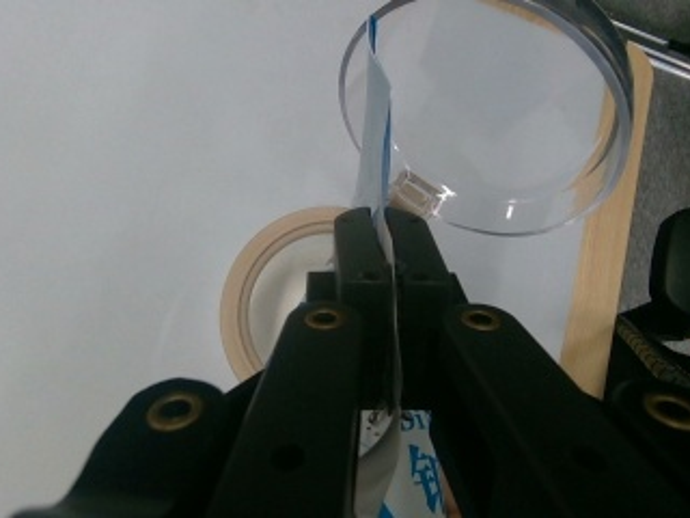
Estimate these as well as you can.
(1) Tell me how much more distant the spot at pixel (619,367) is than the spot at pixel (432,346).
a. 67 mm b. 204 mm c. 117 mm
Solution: b.
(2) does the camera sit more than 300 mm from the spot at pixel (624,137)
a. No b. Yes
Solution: a.
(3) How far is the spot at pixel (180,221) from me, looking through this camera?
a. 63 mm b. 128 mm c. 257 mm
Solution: c.
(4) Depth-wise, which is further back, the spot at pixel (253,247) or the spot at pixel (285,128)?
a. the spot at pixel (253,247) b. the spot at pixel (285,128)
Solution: b.
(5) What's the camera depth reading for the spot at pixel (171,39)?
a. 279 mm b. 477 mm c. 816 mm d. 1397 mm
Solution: a.
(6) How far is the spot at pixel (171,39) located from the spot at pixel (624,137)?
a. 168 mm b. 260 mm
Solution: b.
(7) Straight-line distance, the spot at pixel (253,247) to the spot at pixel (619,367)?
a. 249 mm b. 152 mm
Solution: a.
